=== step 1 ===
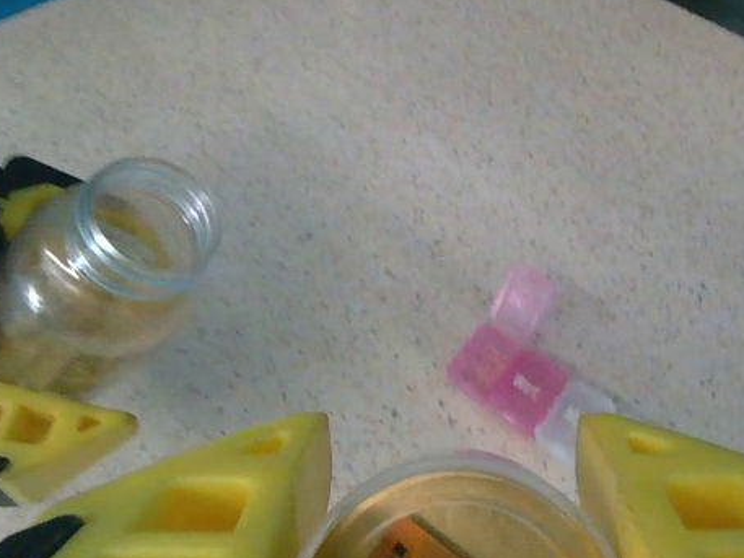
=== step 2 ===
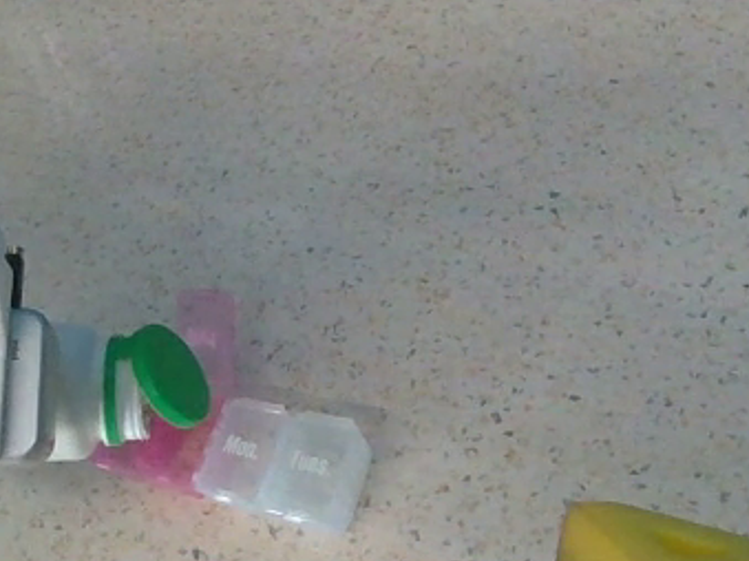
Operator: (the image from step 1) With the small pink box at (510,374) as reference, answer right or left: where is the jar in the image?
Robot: Left.
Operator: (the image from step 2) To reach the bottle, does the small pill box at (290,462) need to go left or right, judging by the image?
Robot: Left.
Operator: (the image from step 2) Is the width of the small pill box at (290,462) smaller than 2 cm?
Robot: No.
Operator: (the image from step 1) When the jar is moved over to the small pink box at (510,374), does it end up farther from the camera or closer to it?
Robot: Farther.
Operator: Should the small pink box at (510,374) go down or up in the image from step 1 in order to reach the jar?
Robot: Up.
